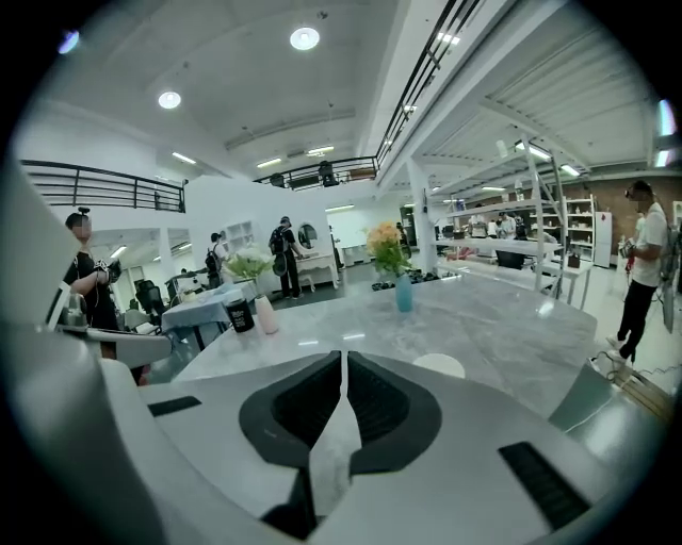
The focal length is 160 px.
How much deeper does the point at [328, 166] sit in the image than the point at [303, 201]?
108 cm
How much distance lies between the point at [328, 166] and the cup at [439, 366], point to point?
570 cm
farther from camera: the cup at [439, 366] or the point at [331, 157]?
the point at [331, 157]
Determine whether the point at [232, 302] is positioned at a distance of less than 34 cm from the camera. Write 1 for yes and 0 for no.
0
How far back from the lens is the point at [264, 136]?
416 cm
